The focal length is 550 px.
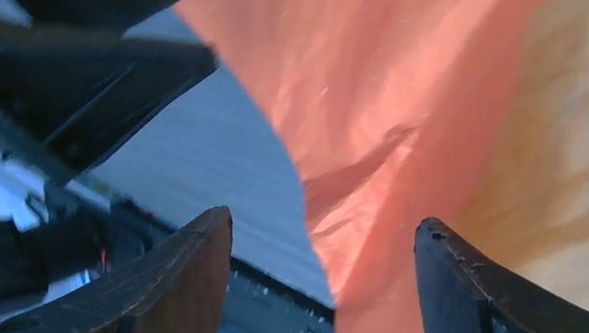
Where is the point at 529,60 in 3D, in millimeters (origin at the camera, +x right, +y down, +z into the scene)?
(102, -46, 231)

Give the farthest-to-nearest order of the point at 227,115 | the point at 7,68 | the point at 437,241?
the point at 227,115 > the point at 7,68 > the point at 437,241

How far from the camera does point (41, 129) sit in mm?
235

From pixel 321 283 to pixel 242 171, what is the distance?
0.10 meters

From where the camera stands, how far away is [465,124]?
10.24 inches

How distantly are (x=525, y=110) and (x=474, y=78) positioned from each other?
0.092 ft

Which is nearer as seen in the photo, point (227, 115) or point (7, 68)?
point (7, 68)

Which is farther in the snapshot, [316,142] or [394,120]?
[316,142]

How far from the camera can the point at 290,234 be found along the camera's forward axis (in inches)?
14.84

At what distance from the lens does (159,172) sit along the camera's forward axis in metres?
0.47

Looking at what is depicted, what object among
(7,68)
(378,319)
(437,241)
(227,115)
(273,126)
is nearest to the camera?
(437,241)

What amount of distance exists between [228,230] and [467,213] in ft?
0.55

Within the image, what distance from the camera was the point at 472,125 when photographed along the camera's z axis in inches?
10.16

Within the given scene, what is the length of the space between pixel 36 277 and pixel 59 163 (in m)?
0.32

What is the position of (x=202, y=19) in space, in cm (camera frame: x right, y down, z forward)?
(-6.1, -9.9, 37.3)

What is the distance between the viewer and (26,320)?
72 mm

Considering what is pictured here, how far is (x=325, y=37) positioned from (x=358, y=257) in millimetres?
125

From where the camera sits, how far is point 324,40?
31.2cm

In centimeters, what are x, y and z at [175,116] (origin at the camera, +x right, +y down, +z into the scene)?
(-9.2, -3.9, 43.5)

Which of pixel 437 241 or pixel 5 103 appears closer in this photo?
pixel 437 241

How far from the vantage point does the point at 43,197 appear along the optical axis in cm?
65.9

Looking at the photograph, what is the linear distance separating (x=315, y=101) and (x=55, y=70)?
0.15m

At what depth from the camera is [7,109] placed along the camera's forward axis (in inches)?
8.83
